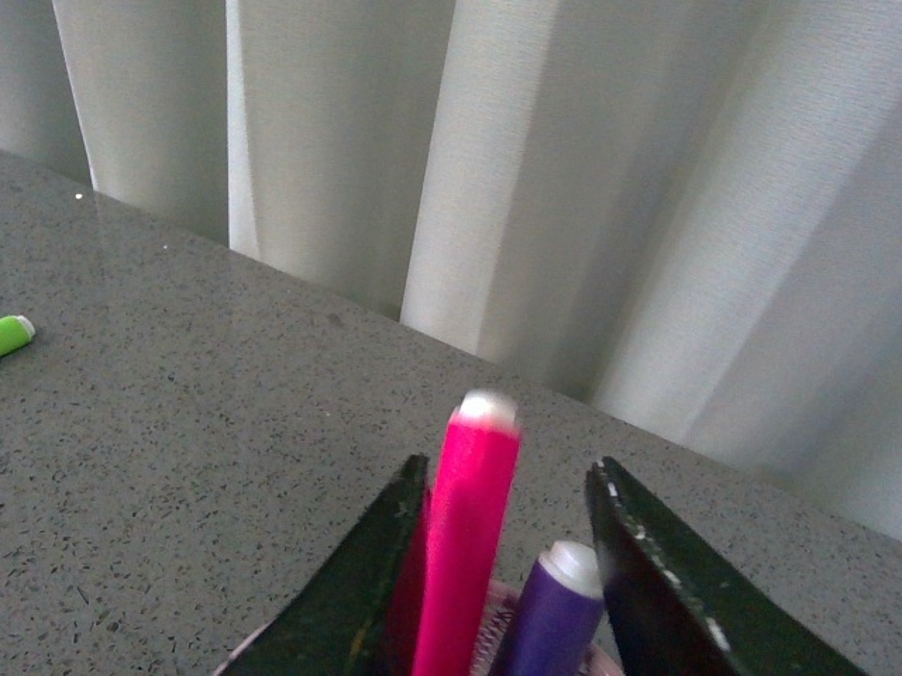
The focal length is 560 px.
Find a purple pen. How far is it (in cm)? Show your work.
Position in the image: (543, 614)
Edge pixels: (519, 602), (595, 632)
Span in pixels = √((595 − 519)² + (632 − 602)²) = 82 px
Actual span ≈ 1.4 cm
Distance from the camera = focal length × actual span / span in pixels = 560 × 1.4 / 82 = 9.6 cm
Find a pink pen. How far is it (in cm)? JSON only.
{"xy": [462, 542], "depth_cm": 10.3}
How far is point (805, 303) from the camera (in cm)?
26.9
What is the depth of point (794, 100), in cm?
23.3
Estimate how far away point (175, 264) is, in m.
0.376
